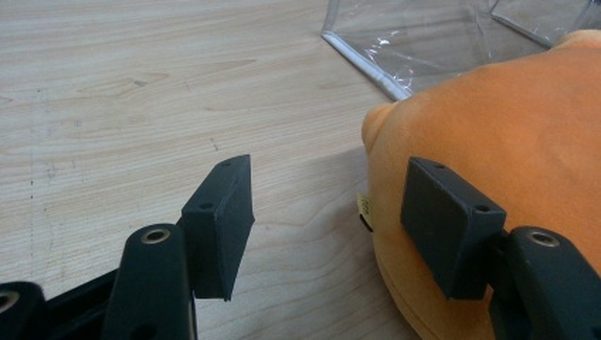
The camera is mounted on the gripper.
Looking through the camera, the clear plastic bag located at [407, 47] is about 0.31 m away.
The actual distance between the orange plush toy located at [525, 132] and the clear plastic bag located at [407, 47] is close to 0.23 m.
